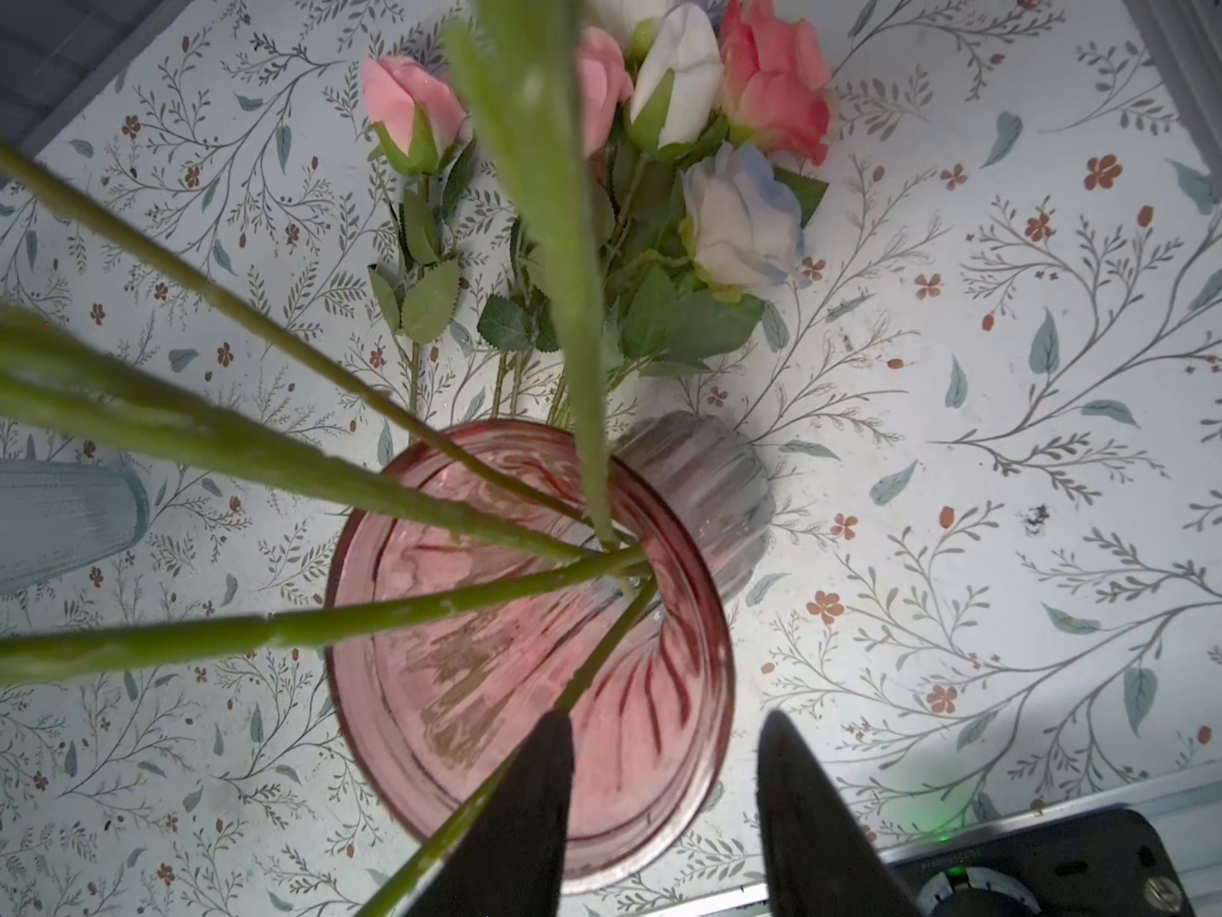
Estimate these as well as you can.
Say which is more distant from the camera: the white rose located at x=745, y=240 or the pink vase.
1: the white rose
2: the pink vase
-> 1
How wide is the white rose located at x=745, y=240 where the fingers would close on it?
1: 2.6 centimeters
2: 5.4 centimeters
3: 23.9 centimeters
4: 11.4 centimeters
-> 2
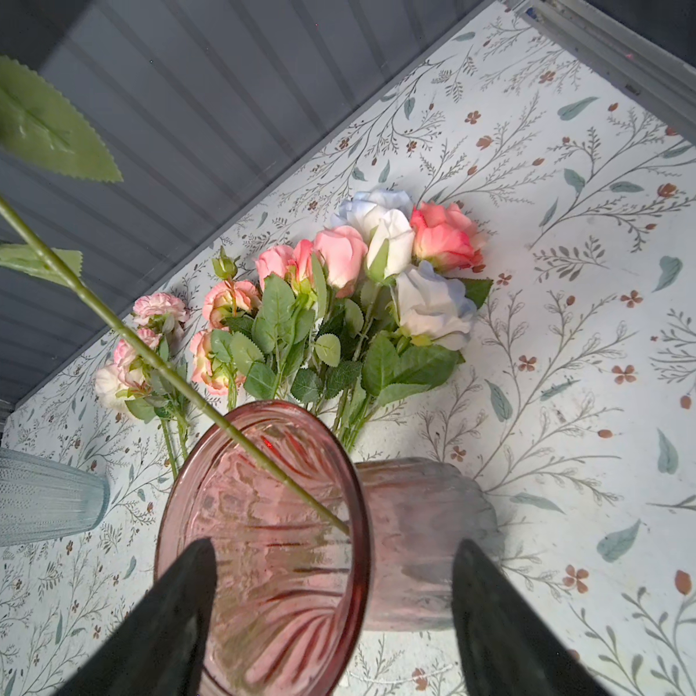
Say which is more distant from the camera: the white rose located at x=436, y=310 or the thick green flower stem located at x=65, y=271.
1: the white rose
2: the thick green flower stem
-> 1
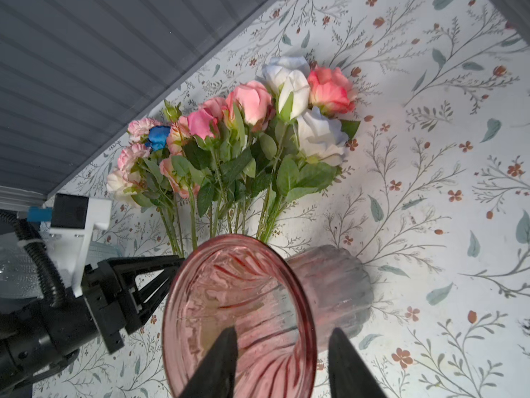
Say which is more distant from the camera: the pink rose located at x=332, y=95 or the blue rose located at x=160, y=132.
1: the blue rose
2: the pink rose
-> 1
